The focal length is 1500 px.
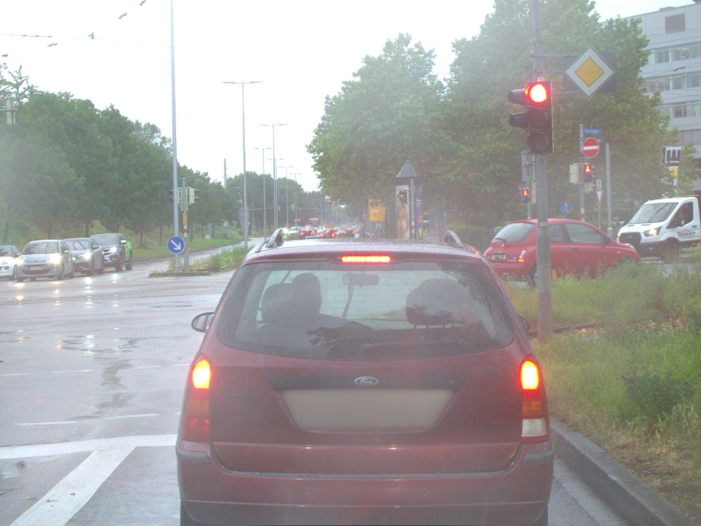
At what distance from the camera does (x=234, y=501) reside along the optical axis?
19.9ft

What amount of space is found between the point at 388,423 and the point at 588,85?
11166mm

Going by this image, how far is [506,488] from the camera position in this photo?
19.9 ft

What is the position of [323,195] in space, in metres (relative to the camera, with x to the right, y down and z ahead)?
(-0.11, -0.27, 6.15)

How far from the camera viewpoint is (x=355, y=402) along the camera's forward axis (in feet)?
20.0

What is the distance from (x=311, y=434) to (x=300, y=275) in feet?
2.11

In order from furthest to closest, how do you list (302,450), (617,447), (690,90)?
(617,447) → (690,90) → (302,450)

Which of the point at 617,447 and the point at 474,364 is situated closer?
the point at 474,364

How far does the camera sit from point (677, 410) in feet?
31.4

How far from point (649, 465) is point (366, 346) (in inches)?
133

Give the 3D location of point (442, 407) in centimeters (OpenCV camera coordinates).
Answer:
(37, 58, 610)

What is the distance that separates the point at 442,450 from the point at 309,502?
0.57 meters

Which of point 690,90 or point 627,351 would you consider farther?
point 627,351

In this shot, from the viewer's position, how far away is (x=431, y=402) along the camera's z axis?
608cm

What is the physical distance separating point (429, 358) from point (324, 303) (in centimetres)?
49

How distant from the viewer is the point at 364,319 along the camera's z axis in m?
6.09

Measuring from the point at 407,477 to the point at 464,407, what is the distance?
0.36 metres

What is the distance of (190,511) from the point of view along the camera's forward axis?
240 inches

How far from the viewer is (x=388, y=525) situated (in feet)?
19.7

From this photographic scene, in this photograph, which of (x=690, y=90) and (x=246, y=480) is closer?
(x=246, y=480)

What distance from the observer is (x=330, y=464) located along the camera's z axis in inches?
240

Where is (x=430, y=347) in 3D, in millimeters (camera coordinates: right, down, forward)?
(329, 343, 6122)

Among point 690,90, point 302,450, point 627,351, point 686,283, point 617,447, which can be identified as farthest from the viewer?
point 686,283
